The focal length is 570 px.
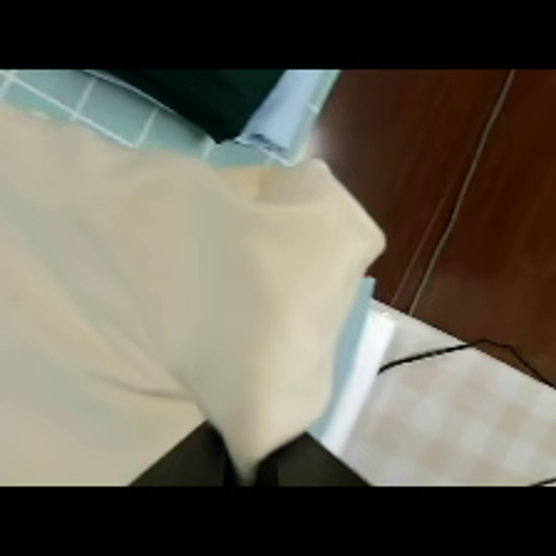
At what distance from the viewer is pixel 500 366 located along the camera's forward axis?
2.023ft

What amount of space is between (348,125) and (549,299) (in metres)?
0.311

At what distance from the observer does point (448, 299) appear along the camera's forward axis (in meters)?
0.601

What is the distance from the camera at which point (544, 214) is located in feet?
2.062

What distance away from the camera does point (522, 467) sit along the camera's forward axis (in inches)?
25.31

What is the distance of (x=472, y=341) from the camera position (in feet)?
2.008

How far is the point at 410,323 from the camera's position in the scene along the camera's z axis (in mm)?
576

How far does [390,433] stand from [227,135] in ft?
1.106

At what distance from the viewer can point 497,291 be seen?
62.0 centimetres

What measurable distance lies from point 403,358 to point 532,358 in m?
0.173

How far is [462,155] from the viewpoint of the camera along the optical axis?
1.939 ft

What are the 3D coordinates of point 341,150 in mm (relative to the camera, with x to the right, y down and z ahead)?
(95, -151, 542)

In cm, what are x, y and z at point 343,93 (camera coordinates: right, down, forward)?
(9.6, -20.4, 53.7)

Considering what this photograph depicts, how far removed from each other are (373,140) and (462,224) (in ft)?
0.447

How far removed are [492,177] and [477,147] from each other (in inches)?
1.41

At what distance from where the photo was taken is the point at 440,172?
22.99 inches

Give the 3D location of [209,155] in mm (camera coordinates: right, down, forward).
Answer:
(-28, -135, 497)

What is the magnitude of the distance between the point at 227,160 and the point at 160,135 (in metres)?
0.062
